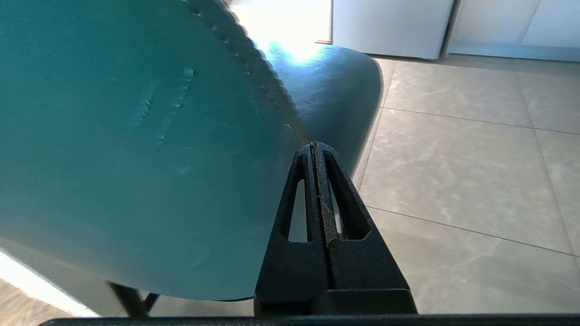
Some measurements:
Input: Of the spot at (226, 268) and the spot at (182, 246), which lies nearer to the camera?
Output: spot at (182, 246)
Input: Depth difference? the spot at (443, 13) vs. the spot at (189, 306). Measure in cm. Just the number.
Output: 69.4
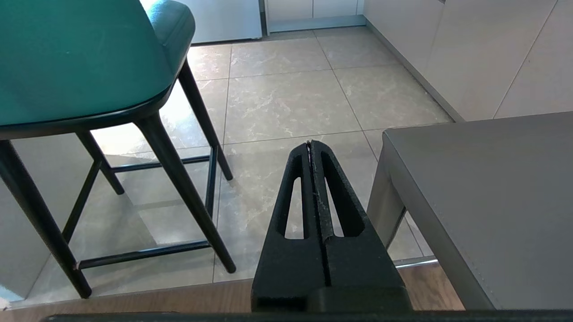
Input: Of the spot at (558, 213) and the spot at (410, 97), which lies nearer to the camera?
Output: spot at (558, 213)
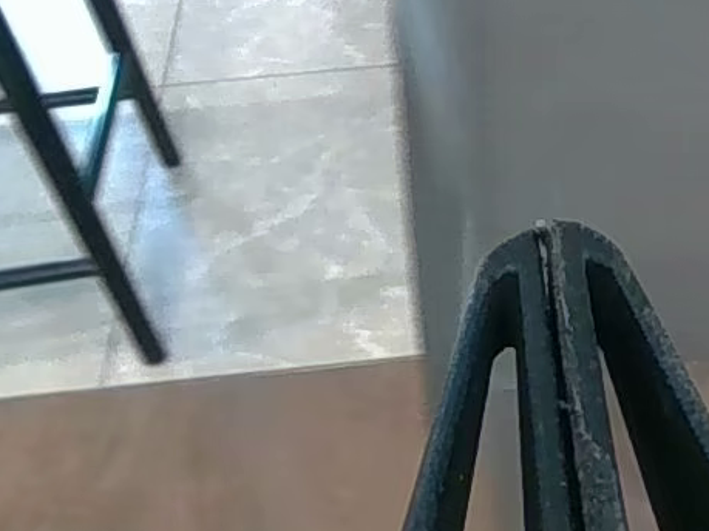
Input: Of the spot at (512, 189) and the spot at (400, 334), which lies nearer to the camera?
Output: spot at (512, 189)
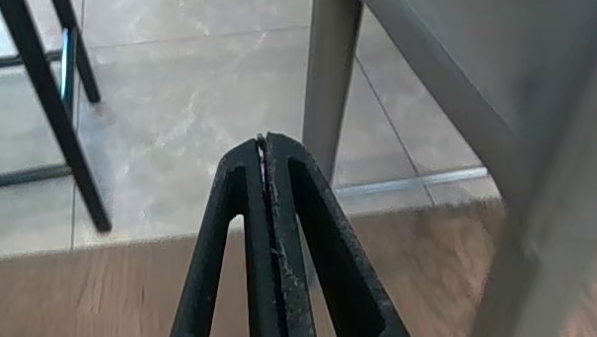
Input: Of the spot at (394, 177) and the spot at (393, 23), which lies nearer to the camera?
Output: spot at (393, 23)
